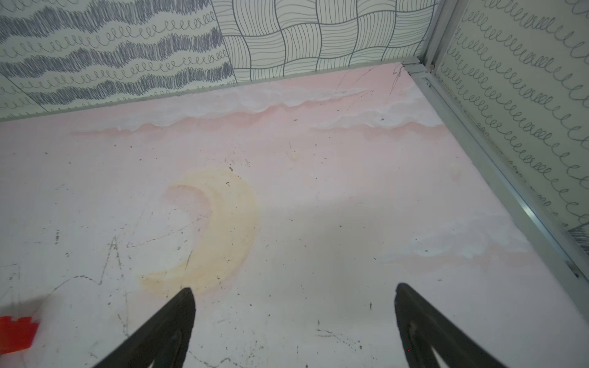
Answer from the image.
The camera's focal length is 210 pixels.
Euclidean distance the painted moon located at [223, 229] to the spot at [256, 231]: 1.6 inches
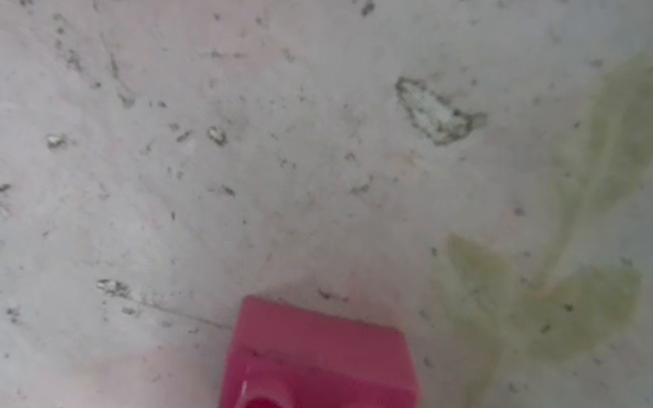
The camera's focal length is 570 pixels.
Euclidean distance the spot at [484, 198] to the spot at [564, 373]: 1.4 inches
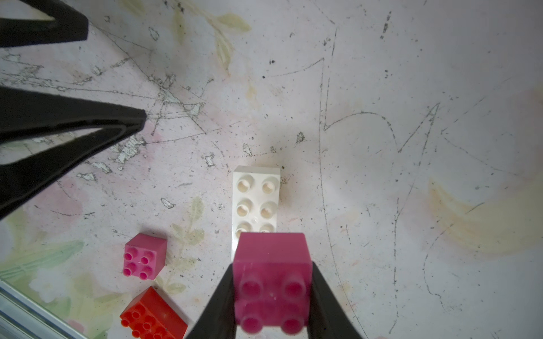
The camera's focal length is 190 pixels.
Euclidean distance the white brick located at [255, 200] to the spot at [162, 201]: 4.8 inches
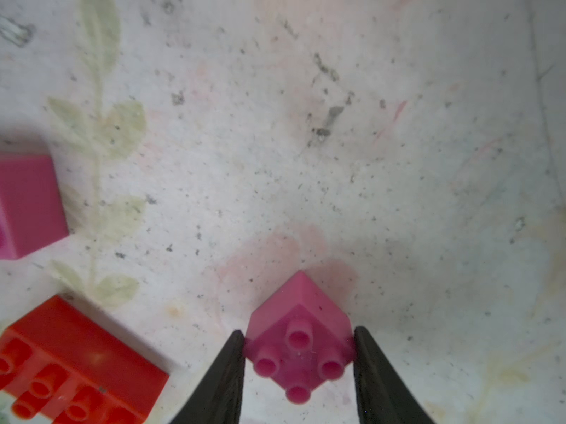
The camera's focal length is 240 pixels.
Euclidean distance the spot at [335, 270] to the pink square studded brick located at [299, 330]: 1.1 inches
